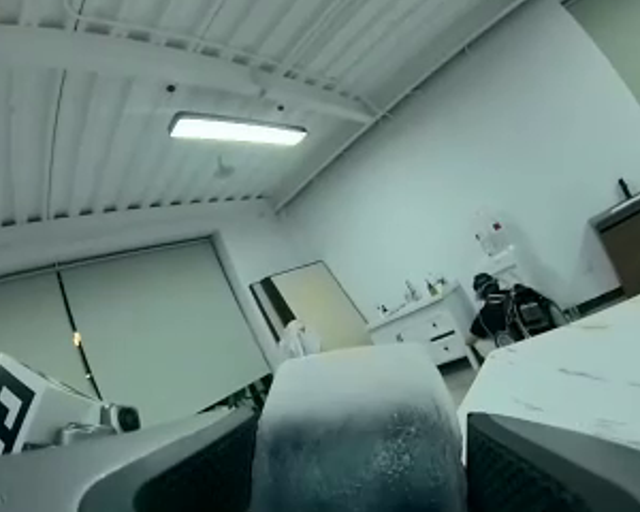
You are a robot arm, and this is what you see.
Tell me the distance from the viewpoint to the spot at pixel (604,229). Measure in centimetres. roughly 179.1cm
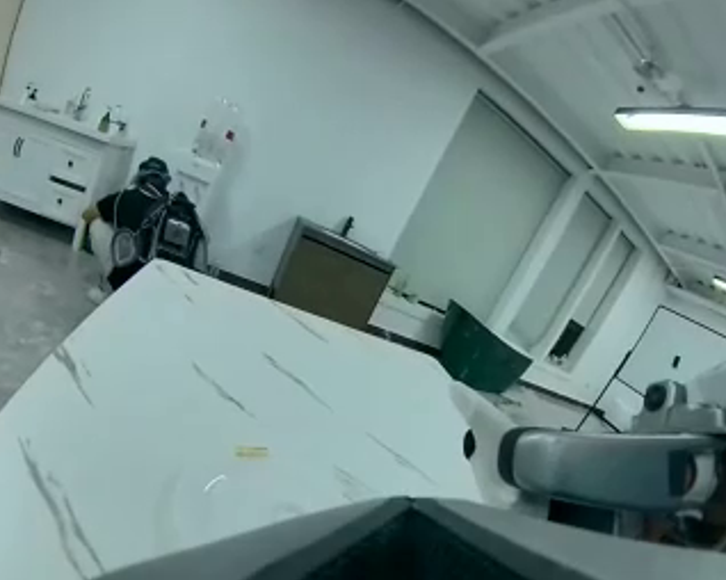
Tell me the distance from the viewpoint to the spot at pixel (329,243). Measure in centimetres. roughly 249.2cm
